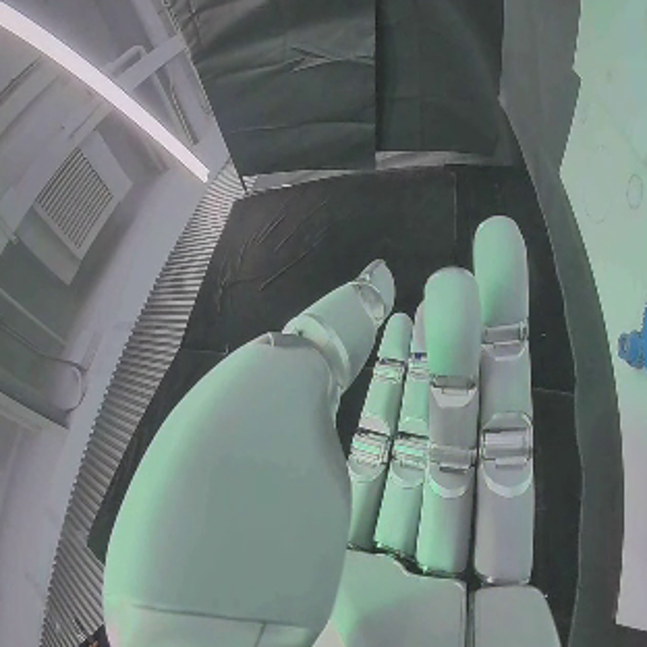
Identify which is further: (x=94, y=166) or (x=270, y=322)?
(x=94, y=166)

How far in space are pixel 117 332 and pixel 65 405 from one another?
0.48 m

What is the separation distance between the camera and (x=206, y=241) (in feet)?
4.84

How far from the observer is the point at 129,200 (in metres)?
1.88

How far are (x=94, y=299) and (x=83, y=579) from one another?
1.35 m

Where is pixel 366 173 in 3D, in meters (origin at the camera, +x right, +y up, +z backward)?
(0.187, 0.540, -1.208)

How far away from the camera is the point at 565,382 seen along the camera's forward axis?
0.57 m

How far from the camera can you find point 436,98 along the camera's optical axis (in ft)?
3.29

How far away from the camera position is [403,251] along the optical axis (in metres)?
0.92

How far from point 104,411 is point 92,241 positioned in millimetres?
1028

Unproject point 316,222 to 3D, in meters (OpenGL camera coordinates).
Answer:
(-0.029, 0.330, -1.138)

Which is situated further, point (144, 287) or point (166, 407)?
point (144, 287)

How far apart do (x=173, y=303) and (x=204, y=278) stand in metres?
0.23

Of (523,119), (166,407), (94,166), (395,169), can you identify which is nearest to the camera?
(523,119)

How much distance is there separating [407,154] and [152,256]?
1.53 metres

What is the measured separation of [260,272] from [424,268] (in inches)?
24.36

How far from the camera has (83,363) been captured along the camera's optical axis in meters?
1.28

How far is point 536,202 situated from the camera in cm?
85.4

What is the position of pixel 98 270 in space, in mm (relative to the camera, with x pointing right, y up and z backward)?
(-1548, 361, -1601)

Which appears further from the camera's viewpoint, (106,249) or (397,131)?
(106,249)

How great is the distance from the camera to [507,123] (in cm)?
93.6

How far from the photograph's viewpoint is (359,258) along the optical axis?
0.96 meters

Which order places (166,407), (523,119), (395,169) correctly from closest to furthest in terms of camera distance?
(523,119), (166,407), (395,169)
